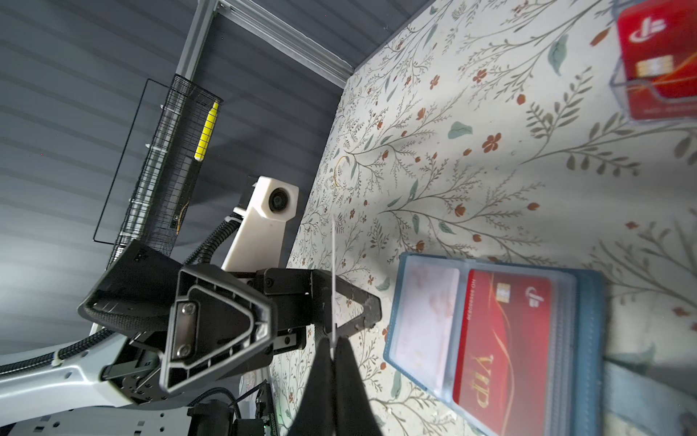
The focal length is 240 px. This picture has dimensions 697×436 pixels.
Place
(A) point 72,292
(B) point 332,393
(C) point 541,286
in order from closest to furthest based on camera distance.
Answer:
1. (B) point 332,393
2. (C) point 541,286
3. (A) point 72,292

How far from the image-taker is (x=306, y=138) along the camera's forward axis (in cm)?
71.4

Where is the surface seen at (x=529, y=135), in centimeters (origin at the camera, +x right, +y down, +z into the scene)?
(14.8, -5.5, 18.7)

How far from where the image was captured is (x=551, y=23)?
19.7 cm

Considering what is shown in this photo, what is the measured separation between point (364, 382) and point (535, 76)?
0.316m

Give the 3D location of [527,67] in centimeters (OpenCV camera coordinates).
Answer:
(16.1, -11.5, 20.5)

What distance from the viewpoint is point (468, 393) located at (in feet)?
0.525

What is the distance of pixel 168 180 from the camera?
596mm

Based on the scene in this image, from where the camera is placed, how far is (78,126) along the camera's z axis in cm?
53.1

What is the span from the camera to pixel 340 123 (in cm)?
61.6

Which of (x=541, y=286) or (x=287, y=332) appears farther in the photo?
(x=287, y=332)

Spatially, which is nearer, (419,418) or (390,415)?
(419,418)

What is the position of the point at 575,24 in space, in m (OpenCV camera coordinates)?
(0.177, -0.130, 0.180)

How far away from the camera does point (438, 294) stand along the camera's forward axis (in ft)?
0.675

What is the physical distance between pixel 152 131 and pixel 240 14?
0.342m

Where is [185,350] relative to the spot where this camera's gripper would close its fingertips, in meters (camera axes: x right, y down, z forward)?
(-0.083, 0.022, 0.042)

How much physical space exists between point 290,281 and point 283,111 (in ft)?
1.897

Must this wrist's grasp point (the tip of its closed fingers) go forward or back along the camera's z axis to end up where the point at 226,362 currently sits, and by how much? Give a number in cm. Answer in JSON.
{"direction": "forward", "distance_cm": 2.7}

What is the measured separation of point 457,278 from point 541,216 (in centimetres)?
6.9

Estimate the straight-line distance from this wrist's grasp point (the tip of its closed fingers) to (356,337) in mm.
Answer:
235

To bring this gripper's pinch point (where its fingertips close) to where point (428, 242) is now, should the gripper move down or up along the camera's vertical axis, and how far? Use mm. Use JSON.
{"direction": "up", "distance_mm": 23}

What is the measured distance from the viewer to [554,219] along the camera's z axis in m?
0.158

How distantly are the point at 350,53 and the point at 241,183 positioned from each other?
437 mm

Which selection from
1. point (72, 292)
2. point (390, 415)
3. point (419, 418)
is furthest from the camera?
point (72, 292)

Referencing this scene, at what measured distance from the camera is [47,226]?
53.4 centimetres

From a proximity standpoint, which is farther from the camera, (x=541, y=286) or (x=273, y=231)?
(x=273, y=231)

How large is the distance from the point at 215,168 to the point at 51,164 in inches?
12.57
